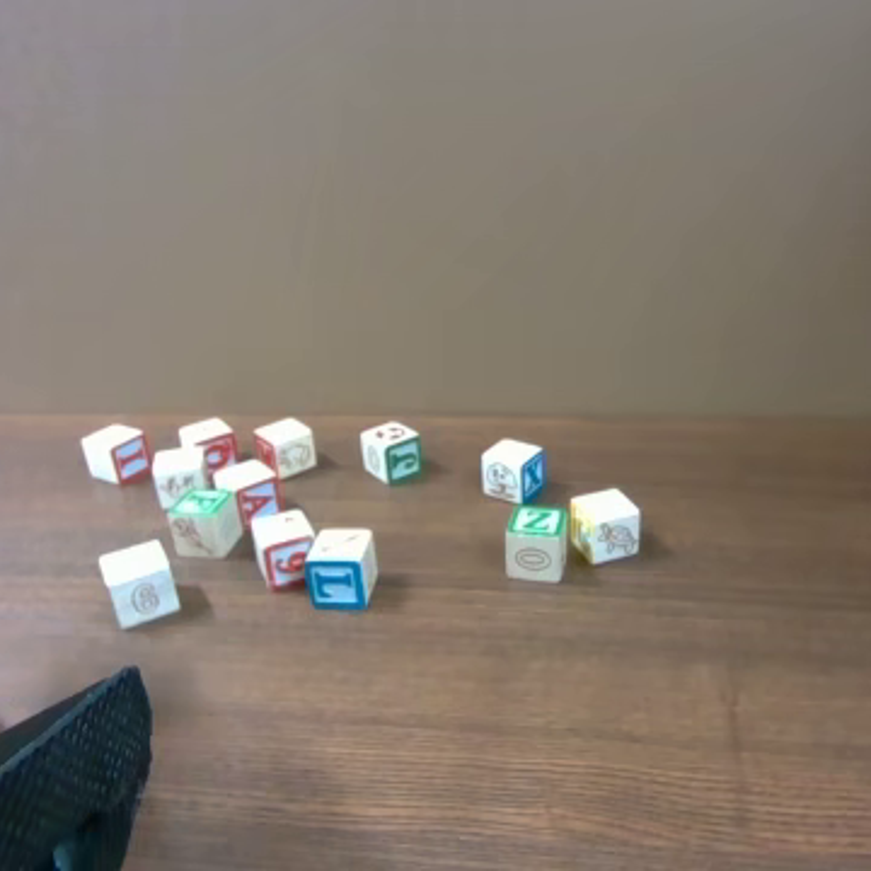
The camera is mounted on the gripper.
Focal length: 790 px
camera fixed. does the bee cube at x=206, y=521 move left or right to get centred horizontally? right
Look at the bee cube at x=206, y=521: is the blue-edged cube at x=339, y=560 to its left or its right in the photo? right
what's the camera-frame offset from the bee cube at x=206, y=521 to the pale cube at x=136, y=569 (left/right, up/down, forward/back)? (in cm) Positive means left and up and forward. [1.4, -1.9, -5.3]
Is the blue-edged cube at x=339, y=560 over 7 centimeters wide? Reply YES or NO. NO
